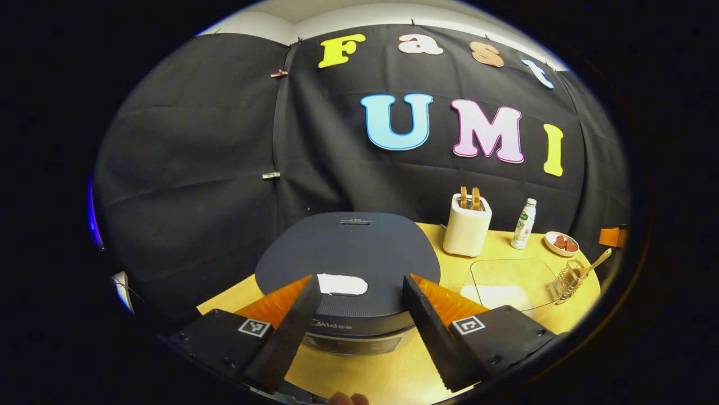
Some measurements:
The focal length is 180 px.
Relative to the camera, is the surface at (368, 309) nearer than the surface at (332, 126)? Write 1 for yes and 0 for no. 1
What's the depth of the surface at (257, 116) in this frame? 28.6 inches.
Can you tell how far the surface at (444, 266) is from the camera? 17.1 inches.
